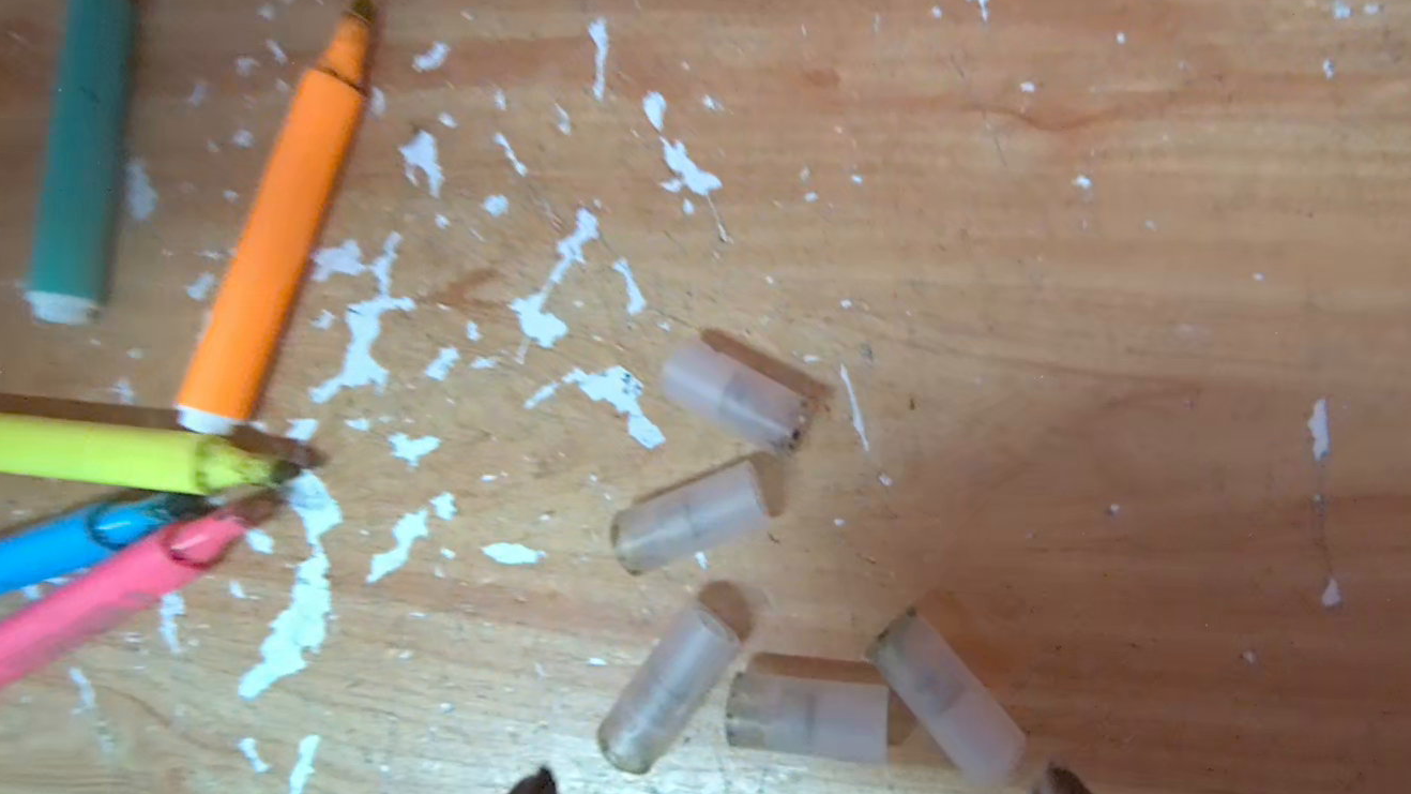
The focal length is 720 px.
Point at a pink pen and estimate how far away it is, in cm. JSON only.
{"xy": [58, 628], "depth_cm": 19.3}
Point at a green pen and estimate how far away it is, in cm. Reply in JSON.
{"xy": [85, 132], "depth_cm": 21.7}
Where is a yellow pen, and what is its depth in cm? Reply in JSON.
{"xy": [82, 451], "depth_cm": 20.0}
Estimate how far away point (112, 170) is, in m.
0.222
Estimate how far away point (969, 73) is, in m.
0.186
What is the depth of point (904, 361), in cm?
17.8
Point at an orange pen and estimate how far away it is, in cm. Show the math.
Pixel: (275, 221)
Opposite edges: (209, 424), (370, 0)
Apparent size = √((370 - 209)² + (424 - 0)²) = 454 px
True size ≈ 12.2 cm
Depth = focal length × true size / apparent size = 720 × 12.2 / 454 = 19.3 cm
